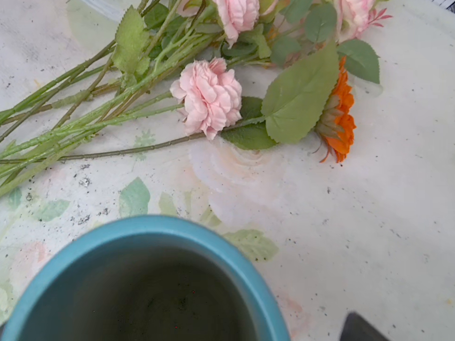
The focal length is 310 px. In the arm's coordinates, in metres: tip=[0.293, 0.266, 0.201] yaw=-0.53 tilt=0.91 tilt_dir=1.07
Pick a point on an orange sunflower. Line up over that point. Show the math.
Orange sunflower: pixel (334, 127)
Spot straight below the gripper: (187, 319)
Gap right in the picture ~ 0.137 m
Gap up in the picture ~ 0.148 m
Picture right, in the arm's axes = (cos(yaw), sin(yaw)) = (cos(-0.53), sin(-0.53)) = (0.863, -0.506)
Picture up, in the arm's axes = (-sin(yaw), cos(yaw)) = (0.506, 0.863)
Move = gap right * picture right + gap up * picture up = 0.137 * (0.863, -0.506) + 0.148 * (0.506, 0.863) = (0.193, 0.058) m
Target = tip + move = (0.293, 0.266) + (0.193, 0.058) = (0.486, 0.324) m
Length of the move = sqrt(0.193**2 + 0.058**2) = 0.202 m
Lined up before moving (within 0.02 m)? 0.202 >= 0.02, so no
